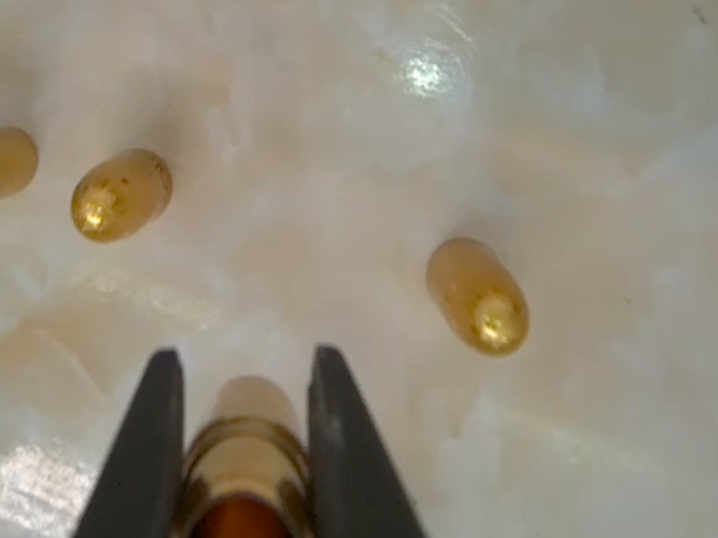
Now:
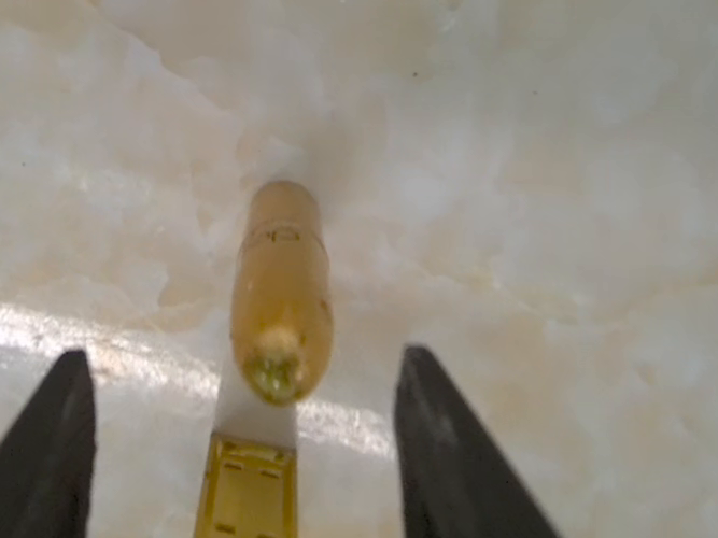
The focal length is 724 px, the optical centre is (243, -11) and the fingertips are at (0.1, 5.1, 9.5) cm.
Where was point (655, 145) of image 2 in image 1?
out of view
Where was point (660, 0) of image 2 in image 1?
[666, 450]
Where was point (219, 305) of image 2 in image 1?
out of view
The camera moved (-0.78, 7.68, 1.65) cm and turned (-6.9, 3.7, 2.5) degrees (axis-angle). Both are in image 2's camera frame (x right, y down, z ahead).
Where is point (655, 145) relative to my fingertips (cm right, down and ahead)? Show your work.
In image 1: out of view, so can't triangulate
Estimated depth ≈ 18.0 cm
Right of the camera ≈ 10.3 cm
Down from the camera ≈ 3.6 cm
Offset = (right, down, depth) - fingertips = (10.3, 3.6, 18.0) - (0.1, 5.1, 9.5) = (10.2, -1.5, 8.5) cm
Would closing now pinch that exact spot? no
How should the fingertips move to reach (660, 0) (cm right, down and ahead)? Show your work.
In image 1: (666, 450)
Lens distortion: small, but non-square pixels can throw off triangulation
Estimated depth ≈ 18.0 cm
Right of the camera = (x - centre x) × depth / focal length = (660 - 243) × 18.0 / 724 = 10.4 cm
Down from the camera = (y - centre y) × depth / focal length = (0 - (-11)) × 18.0 / 724 = 0.3 cm
Offset = (right, down, depth) - fingertips = (10.4, 0.3, 18.0) - (0.1, 5.1, 9.5) = (10.3, -4.8, 8.5) cm
Would closing now pinch that exact spot? no
